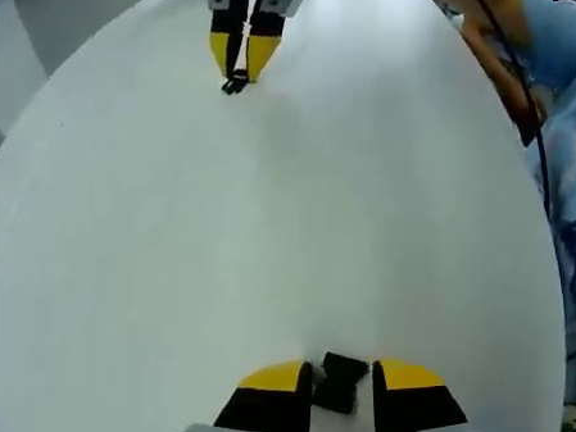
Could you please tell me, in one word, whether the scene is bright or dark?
Bright
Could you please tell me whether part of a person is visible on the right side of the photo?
Yes, partly visible.
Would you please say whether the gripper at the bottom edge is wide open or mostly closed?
Mostly closed.
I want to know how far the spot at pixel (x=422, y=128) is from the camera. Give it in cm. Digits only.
18.2
